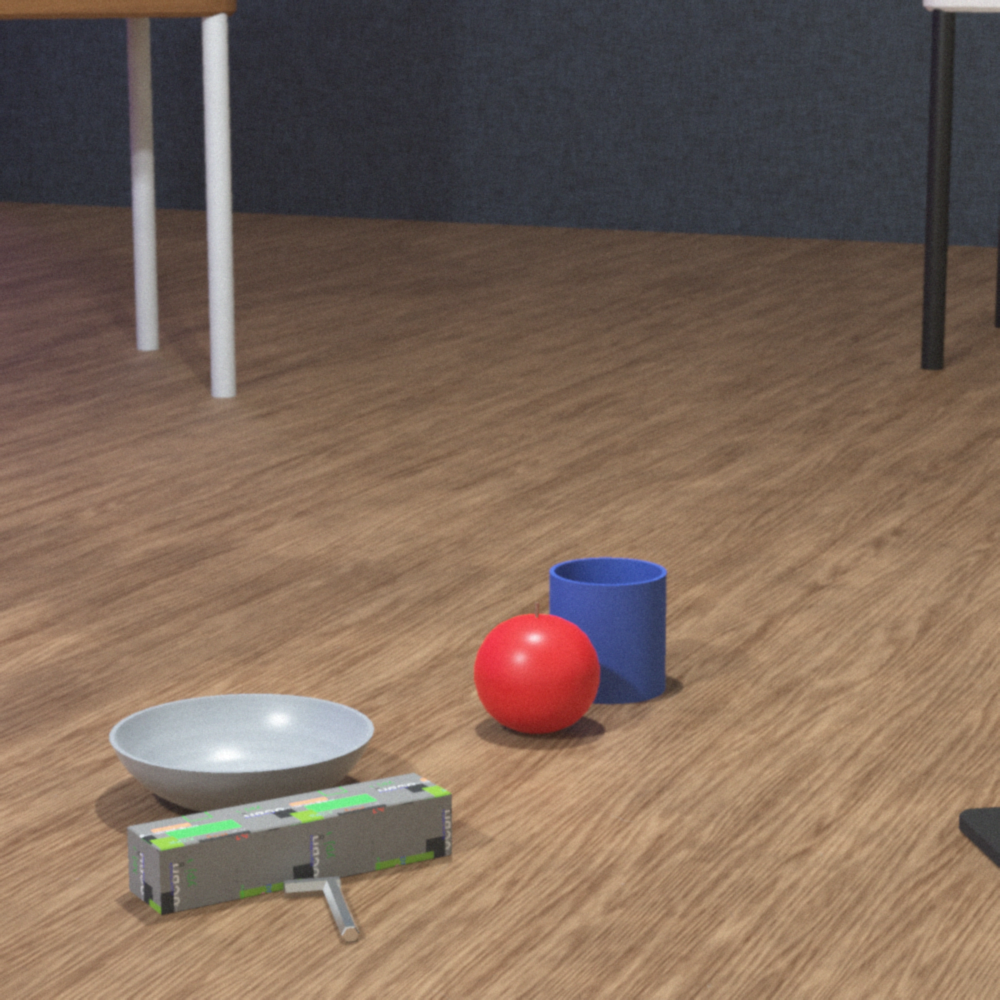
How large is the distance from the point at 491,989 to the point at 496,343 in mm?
2124

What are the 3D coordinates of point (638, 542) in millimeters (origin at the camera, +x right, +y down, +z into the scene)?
(120, 37, 2234)

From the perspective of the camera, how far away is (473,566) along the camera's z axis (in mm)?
2149

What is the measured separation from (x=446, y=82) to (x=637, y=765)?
329.1 cm

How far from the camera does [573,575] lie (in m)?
1.810

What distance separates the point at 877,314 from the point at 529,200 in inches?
49.94

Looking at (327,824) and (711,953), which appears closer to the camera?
(711,953)

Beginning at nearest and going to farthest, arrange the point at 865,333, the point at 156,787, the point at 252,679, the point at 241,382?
1. the point at 156,787
2. the point at 252,679
3. the point at 241,382
4. the point at 865,333

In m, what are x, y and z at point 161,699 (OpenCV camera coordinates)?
(-0.233, 0.137, 1.771)

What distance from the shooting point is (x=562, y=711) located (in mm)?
1663

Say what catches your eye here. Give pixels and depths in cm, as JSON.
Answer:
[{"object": "box", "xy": [288, 842], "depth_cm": 140.8}, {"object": "hex key", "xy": [333, 900], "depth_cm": 137.6}]

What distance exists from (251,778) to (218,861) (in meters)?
0.104

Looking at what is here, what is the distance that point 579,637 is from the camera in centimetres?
167.7

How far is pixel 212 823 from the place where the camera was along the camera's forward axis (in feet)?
4.616

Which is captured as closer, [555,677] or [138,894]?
[138,894]

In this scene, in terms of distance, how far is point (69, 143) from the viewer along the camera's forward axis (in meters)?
5.137

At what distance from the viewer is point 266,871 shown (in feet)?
4.606

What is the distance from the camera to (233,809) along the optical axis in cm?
143.0
